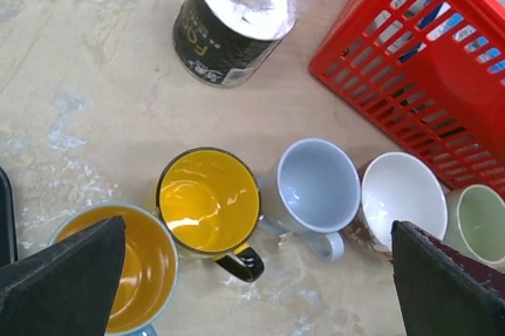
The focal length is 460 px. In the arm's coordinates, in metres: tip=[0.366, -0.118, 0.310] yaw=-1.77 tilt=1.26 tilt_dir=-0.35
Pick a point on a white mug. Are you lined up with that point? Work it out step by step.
White mug: pixel (312, 187)
Where the gripper would land if it went straight down: (142, 288)
Gap right in the image ≈ 0.162 m
Gap up in the image ≈ 0.107 m
Image right, in the arm's axes = (cos(yaw), sin(yaw)) = (cos(-1.77), sin(-1.77)) = (-0.198, -0.980)
Image up, in the arm's axes = (-sin(yaw), cos(yaw)) = (0.980, -0.198)
Move = gap right × image right + gap up × image up = 0.162 × (-0.198, -0.980) + 0.107 × (0.980, -0.198) = (0.073, -0.180) m
New position = tip + move = (0.366, -0.118) + (0.073, -0.180) = (0.439, -0.298) m
Distance to move = √(0.073² + (-0.180)²) = 0.194 m
Lined up (within 0.02 m)? 0.194 ≥ 0.02, so no
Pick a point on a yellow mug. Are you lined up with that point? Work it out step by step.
Yellow mug: pixel (207, 199)
Where the gripper would land if it went straight down: (142, 288)
Gap right in the image ≈ 0.063 m
Gap up in the image ≈ 0.090 m
Image right, in the arm's axes = (cos(yaw), sin(yaw)) = (cos(-1.77), sin(-1.77)) = (-0.198, -0.980)
Image up, in the arm's axes = (-sin(yaw), cos(yaw)) = (0.980, -0.198)
Move = gap right × image right + gap up × image up = 0.063 × (-0.198, -0.980) + 0.090 × (0.980, -0.198) = (0.076, -0.080) m
New position = tip + move = (0.366, -0.118) + (0.076, -0.080) = (0.442, -0.198) m
Distance to move = √(0.076² + (-0.080)²) = 0.110 m
Lined up (within 0.02 m)? 0.110 ≥ 0.02, so no
